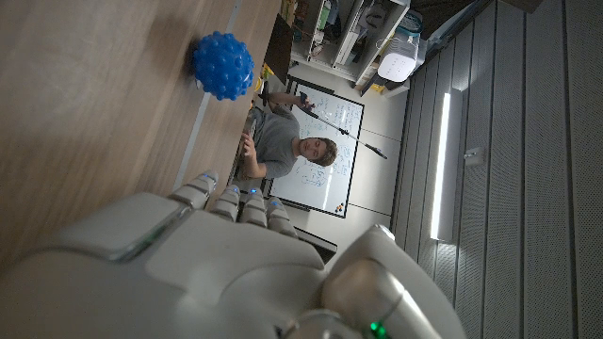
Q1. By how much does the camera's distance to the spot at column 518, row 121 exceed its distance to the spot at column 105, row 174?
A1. roughly 1.22 m

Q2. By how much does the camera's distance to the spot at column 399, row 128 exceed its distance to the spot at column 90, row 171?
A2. roughly 2.44 m

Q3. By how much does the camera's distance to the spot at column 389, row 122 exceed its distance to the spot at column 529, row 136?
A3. roughly 1.27 m

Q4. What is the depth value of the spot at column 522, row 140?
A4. roughly 1.31 m

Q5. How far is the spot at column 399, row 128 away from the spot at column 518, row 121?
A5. roughly 1.24 m

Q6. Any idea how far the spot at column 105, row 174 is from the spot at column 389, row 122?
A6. roughly 2.78 m

